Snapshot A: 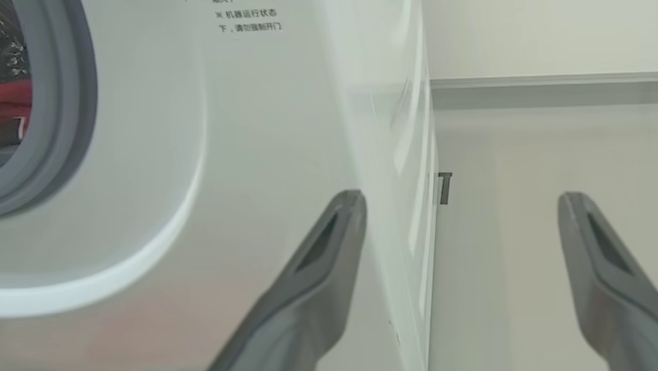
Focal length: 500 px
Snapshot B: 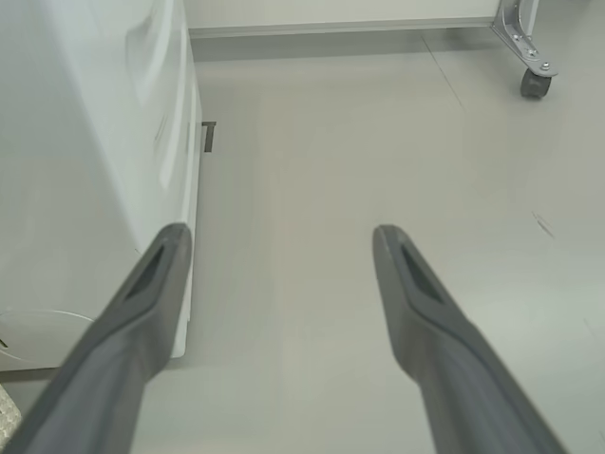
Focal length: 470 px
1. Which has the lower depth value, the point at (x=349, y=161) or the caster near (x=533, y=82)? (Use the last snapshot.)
the point at (x=349, y=161)
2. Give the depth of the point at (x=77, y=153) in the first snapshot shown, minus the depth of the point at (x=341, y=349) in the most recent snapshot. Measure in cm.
-15.7 cm
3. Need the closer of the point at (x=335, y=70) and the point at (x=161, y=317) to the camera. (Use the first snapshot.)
the point at (x=335, y=70)
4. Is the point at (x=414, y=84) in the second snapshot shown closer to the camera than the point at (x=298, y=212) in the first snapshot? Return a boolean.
false
